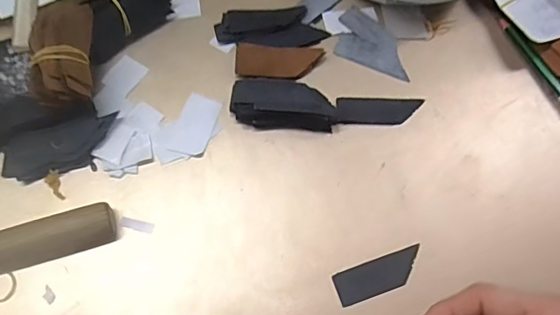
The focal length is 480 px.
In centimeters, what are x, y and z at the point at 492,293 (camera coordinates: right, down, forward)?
(11.1, 7.1, 25.5)

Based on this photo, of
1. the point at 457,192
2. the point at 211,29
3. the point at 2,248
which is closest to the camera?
the point at 2,248

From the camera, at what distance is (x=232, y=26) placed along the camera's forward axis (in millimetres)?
407

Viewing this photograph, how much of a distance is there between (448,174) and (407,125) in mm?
48

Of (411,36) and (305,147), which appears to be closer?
(305,147)

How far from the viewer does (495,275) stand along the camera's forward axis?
13.30 inches

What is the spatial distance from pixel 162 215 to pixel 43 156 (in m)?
0.095

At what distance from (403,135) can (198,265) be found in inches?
7.19

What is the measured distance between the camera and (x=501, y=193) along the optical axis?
36.1 cm

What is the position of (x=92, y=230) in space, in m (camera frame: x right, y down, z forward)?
(-0.125, 0.049, 0.321)

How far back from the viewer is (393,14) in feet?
1.385

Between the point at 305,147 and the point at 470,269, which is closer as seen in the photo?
the point at 470,269

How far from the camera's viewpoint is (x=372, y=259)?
1.117 ft

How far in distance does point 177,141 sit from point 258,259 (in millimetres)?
108

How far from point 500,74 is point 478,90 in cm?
2.7

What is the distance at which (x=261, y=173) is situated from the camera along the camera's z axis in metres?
0.362

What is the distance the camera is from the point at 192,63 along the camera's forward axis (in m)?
0.396

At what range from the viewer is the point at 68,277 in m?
0.325

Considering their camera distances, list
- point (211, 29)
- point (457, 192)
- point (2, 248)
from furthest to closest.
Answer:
point (211, 29) → point (457, 192) → point (2, 248)

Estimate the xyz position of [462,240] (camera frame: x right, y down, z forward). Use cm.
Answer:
(13.0, 5.9, 34.5)

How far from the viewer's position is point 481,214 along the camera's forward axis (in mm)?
352

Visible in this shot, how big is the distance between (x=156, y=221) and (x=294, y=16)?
209mm
